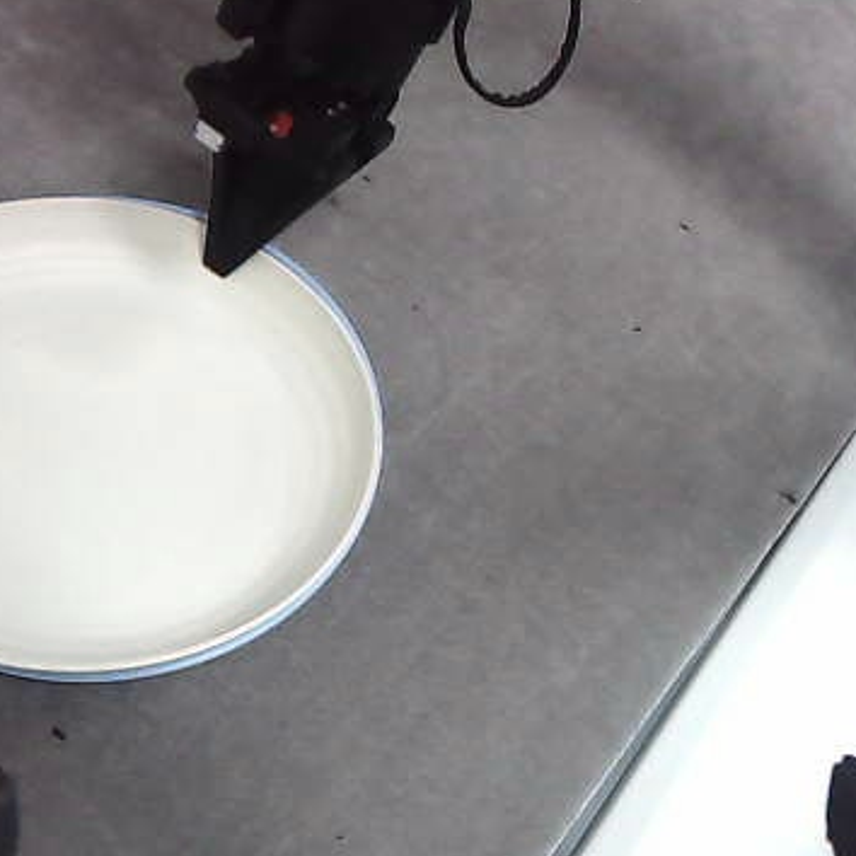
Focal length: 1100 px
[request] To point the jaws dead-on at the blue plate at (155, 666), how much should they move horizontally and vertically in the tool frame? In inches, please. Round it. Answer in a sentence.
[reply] The in-plane displacement from the gripper axis to the blue plate at (155, 666) amounts to 4 in left and 4 in down.
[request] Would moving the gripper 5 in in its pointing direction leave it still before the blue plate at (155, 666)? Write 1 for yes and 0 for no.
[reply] 1
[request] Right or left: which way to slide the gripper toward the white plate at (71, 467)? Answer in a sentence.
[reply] Horizontally, the white plate at (71, 467) is offset from the gripper to the left.
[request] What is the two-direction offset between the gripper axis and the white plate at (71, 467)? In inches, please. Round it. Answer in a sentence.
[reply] In the gripper's own frame, pointing the fingers straight at the white plate at (71, 467) calls for a shift of 5 in left and 2 in down.
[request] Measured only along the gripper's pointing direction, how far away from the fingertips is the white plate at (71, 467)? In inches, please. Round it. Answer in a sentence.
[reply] Measured along the approach axis, the fingertips are short of the white plate at (71, 467) by 11 in.
